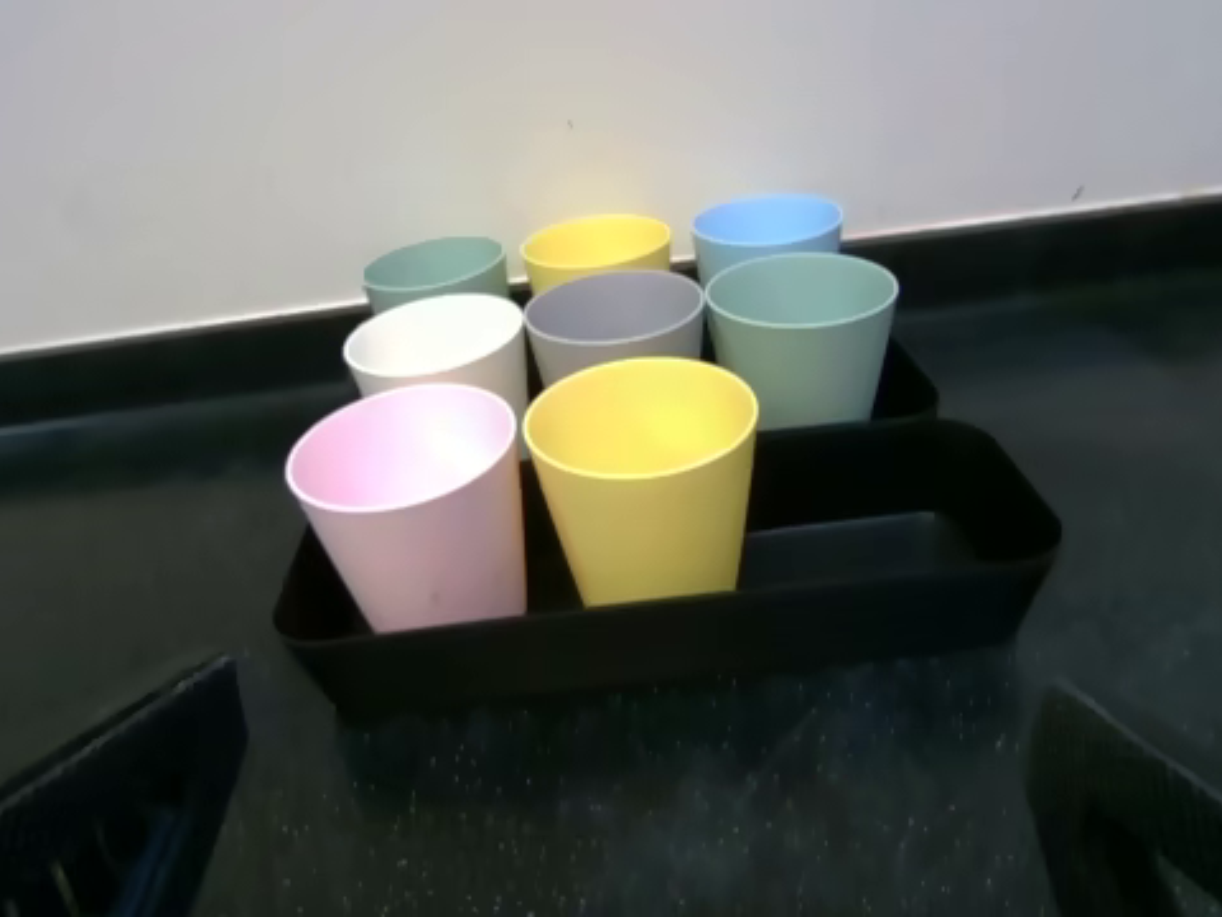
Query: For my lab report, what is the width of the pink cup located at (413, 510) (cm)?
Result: 6.5 cm
